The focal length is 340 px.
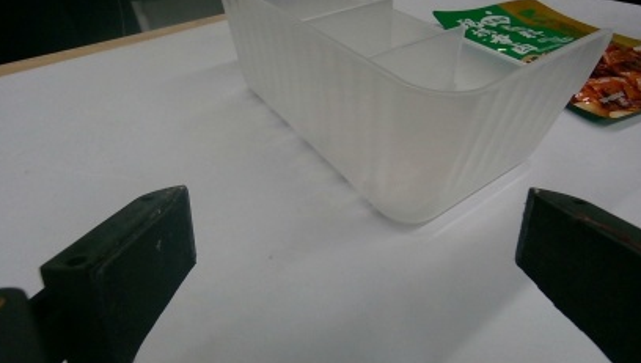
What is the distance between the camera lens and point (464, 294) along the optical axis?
0.172 m

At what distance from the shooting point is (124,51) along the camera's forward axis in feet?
1.241

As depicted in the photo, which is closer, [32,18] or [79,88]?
[79,88]

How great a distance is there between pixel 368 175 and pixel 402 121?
5.4 centimetres

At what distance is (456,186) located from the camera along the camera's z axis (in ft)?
0.604

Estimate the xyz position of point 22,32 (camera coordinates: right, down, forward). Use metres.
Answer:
(-1.156, -0.580, 1.320)

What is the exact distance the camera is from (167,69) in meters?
0.345

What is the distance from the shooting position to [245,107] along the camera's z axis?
0.967 ft

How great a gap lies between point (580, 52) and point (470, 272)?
12.2cm

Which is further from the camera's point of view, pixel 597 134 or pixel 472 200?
pixel 597 134

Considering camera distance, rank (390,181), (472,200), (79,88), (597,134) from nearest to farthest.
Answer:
(390,181) < (472,200) < (597,134) < (79,88)

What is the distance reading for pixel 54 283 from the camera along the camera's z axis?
0.056 metres

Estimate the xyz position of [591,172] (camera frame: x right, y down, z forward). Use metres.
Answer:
(0.187, -0.007, 0.232)

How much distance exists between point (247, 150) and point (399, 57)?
12.6 cm

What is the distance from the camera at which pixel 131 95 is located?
31.2cm

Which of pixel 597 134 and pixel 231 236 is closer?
pixel 231 236

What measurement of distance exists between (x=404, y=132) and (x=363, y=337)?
0.096 metres

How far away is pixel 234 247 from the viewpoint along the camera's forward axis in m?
0.195

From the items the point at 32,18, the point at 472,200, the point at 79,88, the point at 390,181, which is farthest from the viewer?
the point at 32,18

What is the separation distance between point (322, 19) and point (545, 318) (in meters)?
0.238

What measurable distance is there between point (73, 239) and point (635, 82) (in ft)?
1.441

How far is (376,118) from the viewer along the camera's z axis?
6.37 inches

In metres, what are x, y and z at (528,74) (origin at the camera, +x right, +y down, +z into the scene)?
(0.089, -0.046, 0.144)
